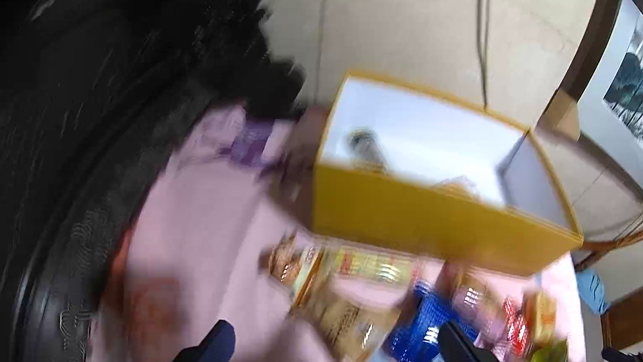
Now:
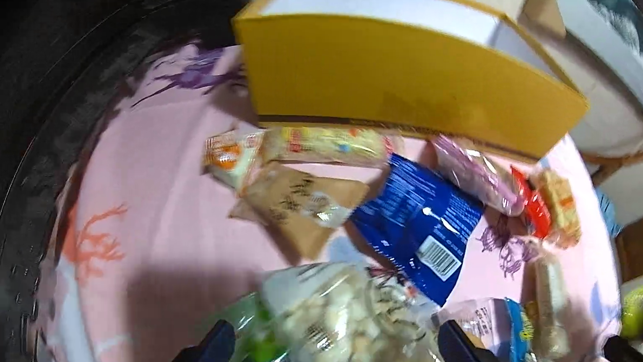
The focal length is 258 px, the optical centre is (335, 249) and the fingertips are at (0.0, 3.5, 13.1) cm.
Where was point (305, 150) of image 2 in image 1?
[353, 274]
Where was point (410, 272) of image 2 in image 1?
out of view
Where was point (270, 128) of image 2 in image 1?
[326, 246]
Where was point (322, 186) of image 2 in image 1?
[367, 315]
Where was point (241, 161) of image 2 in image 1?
[300, 274]
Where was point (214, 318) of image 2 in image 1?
out of view
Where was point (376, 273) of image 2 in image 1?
out of view
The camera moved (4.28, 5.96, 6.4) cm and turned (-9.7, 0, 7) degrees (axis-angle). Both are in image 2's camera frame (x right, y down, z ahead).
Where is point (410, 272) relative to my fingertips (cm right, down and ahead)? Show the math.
Match in image 1: out of view, so can't triangulate
Depth by eye ≈ 16.7 cm
Right of the camera = (x - centre x) · depth / focal length = (410 - 335) · 16.7 / 258 = 4.9 cm
Down from the camera = (y - centre y) · depth / focal length = (272 - 249) · 16.7 / 258 = 1.5 cm
Offset = (right, down, depth) - fingertips = (4.9, 1.5, 16.7) - (0.0, 3.5, 13.1) = (4.9, -2.0, 3.6) cm
Is that point where the fingertips would close? no
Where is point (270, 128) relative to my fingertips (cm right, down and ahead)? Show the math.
Match in image 1: (326, 246)
Lens distortion: too large to triangulate
Depth by eye ≈ 20.8 cm
Right of the camera ≈ -5.8 cm
Down from the camera ≈ -10.8 cm
Offset = (right, down, depth) - fingertips = (-5.8, -10.8, 20.8) - (0.0, 3.5, 13.1) = (-5.8, -14.3, 7.7) cm
Is that point where the fingertips would close? no
